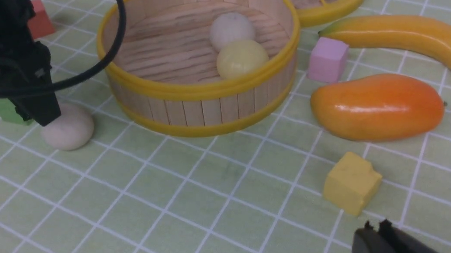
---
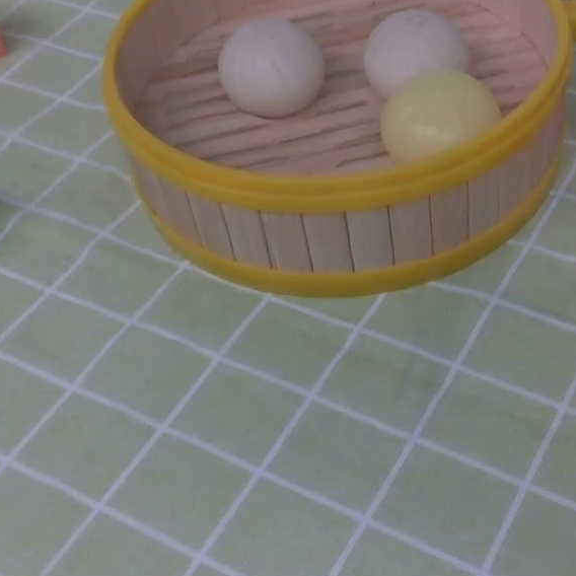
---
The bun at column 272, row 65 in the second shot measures five centimetres across.
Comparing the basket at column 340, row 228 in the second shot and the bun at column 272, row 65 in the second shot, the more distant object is the bun.
